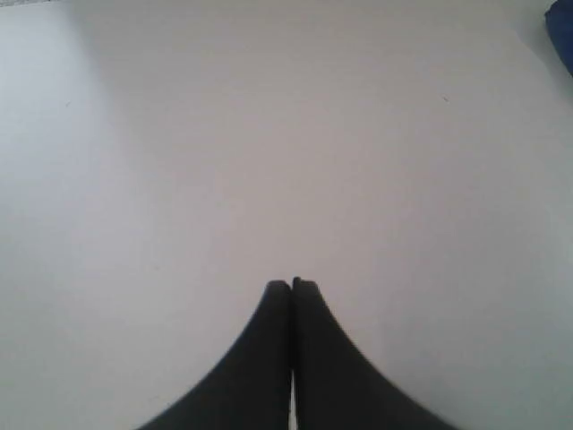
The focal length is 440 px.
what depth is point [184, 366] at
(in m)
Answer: 0.236 metres.
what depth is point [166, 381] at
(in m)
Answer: 0.231 metres.
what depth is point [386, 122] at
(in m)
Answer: 0.376 metres.
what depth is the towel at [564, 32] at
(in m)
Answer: 0.420 metres.
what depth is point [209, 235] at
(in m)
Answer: 0.302 metres.
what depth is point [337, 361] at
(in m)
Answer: 0.078 metres.
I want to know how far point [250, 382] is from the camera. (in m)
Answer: 0.071 metres.
